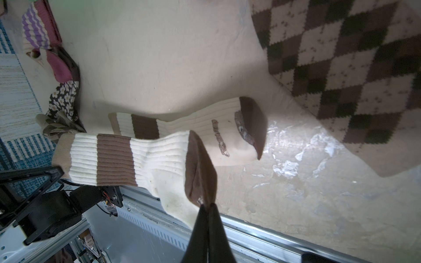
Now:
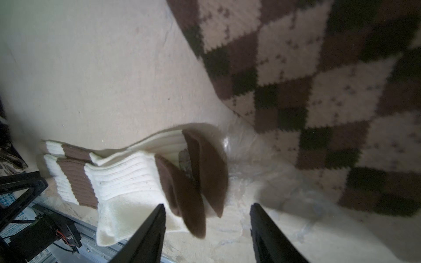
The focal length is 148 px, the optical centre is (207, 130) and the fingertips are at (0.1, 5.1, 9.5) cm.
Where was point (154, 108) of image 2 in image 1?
[218, 83]
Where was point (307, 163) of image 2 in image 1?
[324, 114]
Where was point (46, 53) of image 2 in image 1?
[138, 45]
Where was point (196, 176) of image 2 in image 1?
[247, 128]
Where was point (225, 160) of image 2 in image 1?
[267, 119]
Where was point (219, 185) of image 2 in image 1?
[262, 135]
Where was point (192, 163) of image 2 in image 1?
[244, 119]
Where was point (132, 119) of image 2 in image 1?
[199, 92]
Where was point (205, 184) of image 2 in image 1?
[254, 133]
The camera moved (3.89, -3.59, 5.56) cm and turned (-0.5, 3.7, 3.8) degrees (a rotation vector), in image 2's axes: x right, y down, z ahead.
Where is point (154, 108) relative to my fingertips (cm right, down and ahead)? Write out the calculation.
In image 1: (218, 83)
Lens distortion: small
Corrected for the turn = (218, 83) rotated by (0.5, -3.7, -3.8) degrees = (205, 81)
Parallax in x = 205 − 154 = 51 px
Pixels from centre = 205 − 207 = -2 px
Depth = (focal length × move right − pixels from centre × move ahead) ÷ parallax = (148 × 3.89 − (-2) × 5.56) ÷ 51 = (575.72 − (-11.12)) ÷ 51 = 586.84 ÷ 51 = 11.5 cm
Right of the camera = (x − centre x) × depth ÷ focal length = (154 − 207) × 11.5 ÷ 148 = -4.1 cm
Down from the camera = (y − centre y) × depth ÷ focal length = (108 − 130) × 11.5 ÷ 148 = -1.7 cm
From the fingertips = (right, down, depth) − fingertips = (-4.1, -1.7, 11.5) − (0.1, 5.1, 9.5) = (-4.2, -6.8, 2.0) cm
Between the fingers? no
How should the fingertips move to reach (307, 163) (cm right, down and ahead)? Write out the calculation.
In image 1: (324, 114)
Lens distortion: small
Corrected for the turn = (324, 114) rotated by (0.5, -3.7, -3.8) degrees = (308, 106)
Parallax in y = 106 − 163 = -57 px
Pixels from centre = 106 − 130 = -24 px
Depth = (focal length × move down − pixels from centre × move ahead) ÷ parallax = (148 × (-3.59) − (-24) × 5.56) ÷ (-57) = (-531.32 − (-133.44)) ÷ (-57) = -397.88 ÷ (-57) = 7.0 cm
Right of the camera = (x − centre x) × depth ÷ focal length = (307 − 207) × 7.0 ÷ 148 = 4.7 cm
Down from the camera = (y − centre y) × depth ÷ focal length = (163 − 130) × 7.0 ÷ 148 = 1.6 cm
From the fingertips = (right, down, depth) − fingertips = (4.7, 1.6, 7.0) − (0.1, 5.1, 9.5) = (4.6, -3.5, -2.5) cm
Between the fingers? no
